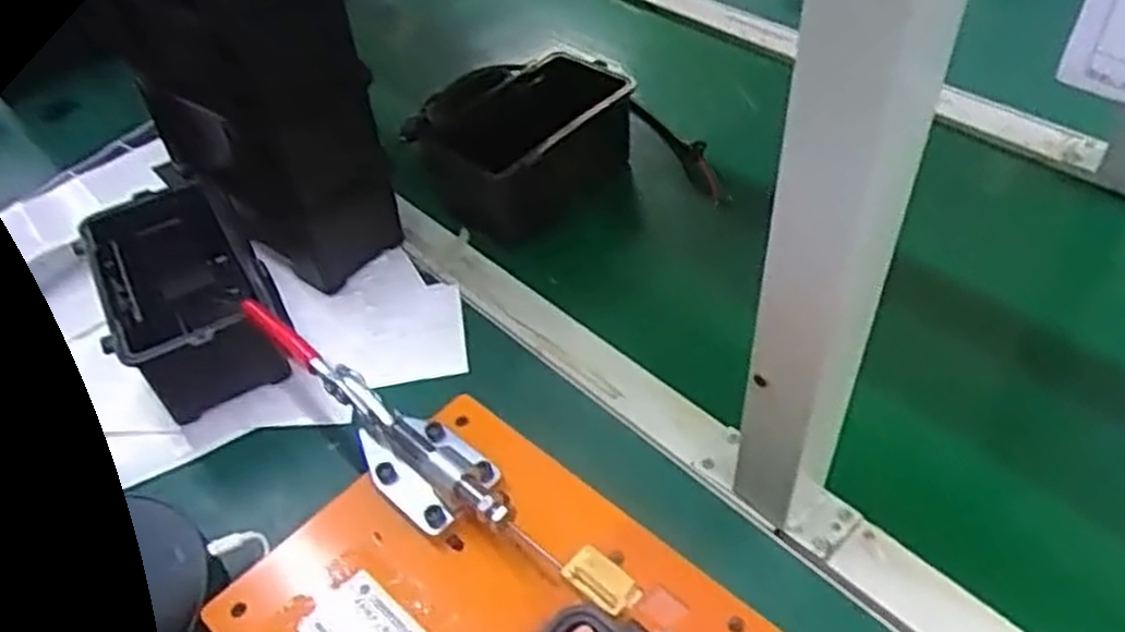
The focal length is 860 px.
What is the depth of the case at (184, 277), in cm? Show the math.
Edge pixels: (112, 206), (248, 392)
Real span ≈ 16.7 cm
Span in the image = sqrt((248 - 112)^2 + (392 - 206)^2) = 230 px
Depth = focal length * real span / span in the image = 860 * 16.7 / 230 = 62.4 cm
